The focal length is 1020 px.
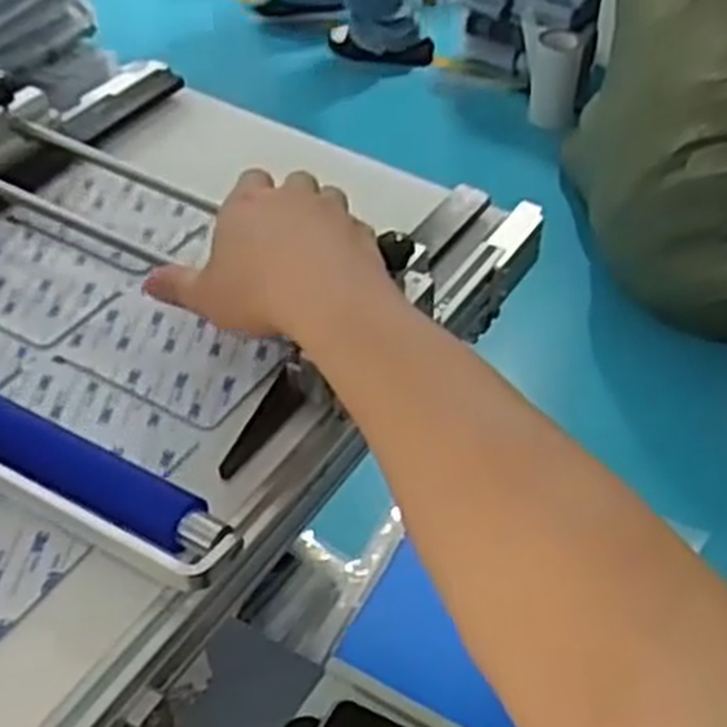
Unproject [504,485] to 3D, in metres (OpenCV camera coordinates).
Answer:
(0.056, 0.049, 0.402)

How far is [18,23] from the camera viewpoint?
1481 mm

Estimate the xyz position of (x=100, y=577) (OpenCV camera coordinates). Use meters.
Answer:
(-0.128, 0.106, 0.519)

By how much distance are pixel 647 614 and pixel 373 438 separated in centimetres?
16.2

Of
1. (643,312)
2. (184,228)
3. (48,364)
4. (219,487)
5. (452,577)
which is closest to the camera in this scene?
(452,577)

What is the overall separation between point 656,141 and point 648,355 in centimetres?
39.8

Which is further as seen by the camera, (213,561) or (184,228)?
(184,228)

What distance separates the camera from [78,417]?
59.7cm

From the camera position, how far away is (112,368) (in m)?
0.625

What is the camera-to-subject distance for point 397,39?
8.865 feet

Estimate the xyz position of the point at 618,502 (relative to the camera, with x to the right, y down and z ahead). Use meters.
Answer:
(0.096, 0.052, 0.376)

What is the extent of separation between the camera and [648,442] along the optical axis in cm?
187.1

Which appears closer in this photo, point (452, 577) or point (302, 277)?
point (452, 577)

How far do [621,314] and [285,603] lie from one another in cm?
105.8

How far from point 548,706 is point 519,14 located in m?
2.446

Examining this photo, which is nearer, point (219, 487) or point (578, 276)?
point (219, 487)

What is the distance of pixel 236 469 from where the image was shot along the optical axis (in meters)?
0.562

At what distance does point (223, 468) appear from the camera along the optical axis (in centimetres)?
56.0

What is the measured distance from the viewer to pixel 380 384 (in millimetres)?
461

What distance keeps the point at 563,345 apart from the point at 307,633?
1.134 m

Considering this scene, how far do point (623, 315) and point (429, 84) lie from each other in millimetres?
1076

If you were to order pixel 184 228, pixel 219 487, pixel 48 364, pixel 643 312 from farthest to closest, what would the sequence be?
pixel 643 312 → pixel 184 228 → pixel 48 364 → pixel 219 487

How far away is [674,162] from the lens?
170.1 cm
